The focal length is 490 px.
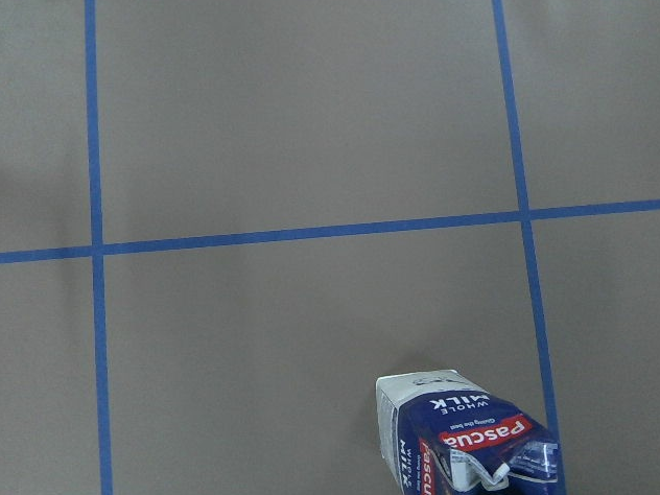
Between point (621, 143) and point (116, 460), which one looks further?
point (621, 143)

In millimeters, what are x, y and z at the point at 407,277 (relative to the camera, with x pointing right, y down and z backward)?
(73, 28, -455)

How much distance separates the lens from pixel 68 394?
433mm

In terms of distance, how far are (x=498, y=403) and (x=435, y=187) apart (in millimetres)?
223

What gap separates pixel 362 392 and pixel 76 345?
0.859ft

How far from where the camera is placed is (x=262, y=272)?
451mm

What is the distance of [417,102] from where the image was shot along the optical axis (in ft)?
1.55

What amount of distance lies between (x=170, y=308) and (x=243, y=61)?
0.25m

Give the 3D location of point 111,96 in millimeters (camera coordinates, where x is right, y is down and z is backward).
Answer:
(-208, -144, -464)

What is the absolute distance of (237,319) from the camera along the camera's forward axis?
1.461 ft

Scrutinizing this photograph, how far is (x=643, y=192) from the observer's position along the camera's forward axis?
0.47 m

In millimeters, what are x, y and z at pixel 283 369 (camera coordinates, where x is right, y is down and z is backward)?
(-42, 111, -442)

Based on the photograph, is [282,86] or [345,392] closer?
[345,392]

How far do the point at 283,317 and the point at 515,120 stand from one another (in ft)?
0.97

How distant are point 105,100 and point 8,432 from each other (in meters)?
0.31

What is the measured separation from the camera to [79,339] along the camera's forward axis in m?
0.44

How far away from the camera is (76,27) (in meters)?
0.47

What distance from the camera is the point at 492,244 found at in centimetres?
46.1

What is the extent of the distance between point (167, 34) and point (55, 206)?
0.640ft

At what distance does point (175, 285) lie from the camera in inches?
17.59
